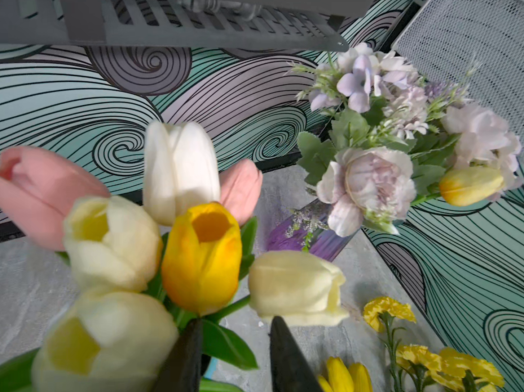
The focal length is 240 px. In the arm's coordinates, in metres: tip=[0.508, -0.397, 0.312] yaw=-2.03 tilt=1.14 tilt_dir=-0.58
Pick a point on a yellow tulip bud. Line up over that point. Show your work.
Yellow tulip bud: pixel (466, 185)
Going straight down, the gripper lands at: (227, 330)
Error right in the image ~ 0.226 m
Error up in the image ~ 0.121 m
Image right, in the arm's axes = (cos(yaw), sin(yaw)) = (cos(-2.03), sin(-2.03)) = (-0.443, -0.896)
Image up, in the arm's axes = (-sin(yaw), cos(yaw)) = (0.896, -0.443)
Move = error right * image right + error up * image up = 0.226 * (-0.443, -0.896) + 0.121 * (0.896, -0.443) = (0.008, -0.256) m
Goal = tip + move = (0.508, -0.397) + (0.008, -0.256) = (0.516, -0.653) m
Distance to move = sqrt(0.008**2 + (-0.256)**2) = 0.256 m
Already lined up (within 0.02 m)? 0.256 >= 0.02, so no
